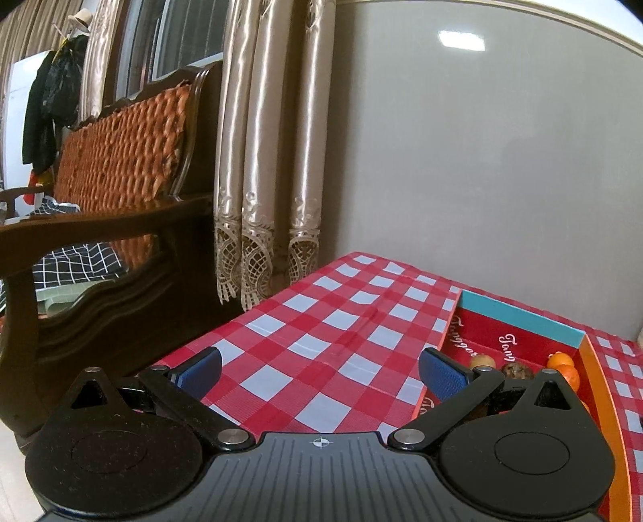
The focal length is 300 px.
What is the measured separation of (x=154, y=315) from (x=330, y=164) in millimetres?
487

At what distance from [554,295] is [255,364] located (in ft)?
1.638

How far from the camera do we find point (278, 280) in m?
0.594

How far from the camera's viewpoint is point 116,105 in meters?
0.834

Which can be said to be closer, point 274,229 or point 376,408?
point 376,408

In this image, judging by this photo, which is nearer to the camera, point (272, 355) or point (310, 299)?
point (272, 355)

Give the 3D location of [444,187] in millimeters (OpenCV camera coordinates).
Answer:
(213, -156, 477)

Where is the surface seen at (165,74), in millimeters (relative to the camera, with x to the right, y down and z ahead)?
(-671, -870, 941)

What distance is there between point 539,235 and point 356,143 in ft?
1.231

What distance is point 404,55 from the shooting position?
42.5cm

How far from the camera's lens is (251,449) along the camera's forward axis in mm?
57

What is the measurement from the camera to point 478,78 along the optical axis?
37.5 cm

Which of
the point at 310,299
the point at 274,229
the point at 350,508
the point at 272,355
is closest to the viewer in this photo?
the point at 350,508

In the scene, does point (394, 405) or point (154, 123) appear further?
point (154, 123)

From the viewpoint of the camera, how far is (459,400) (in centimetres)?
7.4

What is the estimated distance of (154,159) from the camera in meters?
0.597

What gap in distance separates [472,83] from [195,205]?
0.579 metres

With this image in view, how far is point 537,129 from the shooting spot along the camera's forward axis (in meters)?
0.353

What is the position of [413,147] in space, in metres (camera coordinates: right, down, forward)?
(0.163, -0.230, 0.482)

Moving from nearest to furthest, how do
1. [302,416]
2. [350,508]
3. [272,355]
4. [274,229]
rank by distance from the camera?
[350,508] < [302,416] < [272,355] < [274,229]

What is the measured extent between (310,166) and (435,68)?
11.70 inches

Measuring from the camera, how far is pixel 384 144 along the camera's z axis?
508 mm

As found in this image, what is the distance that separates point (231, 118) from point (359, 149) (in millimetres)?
246
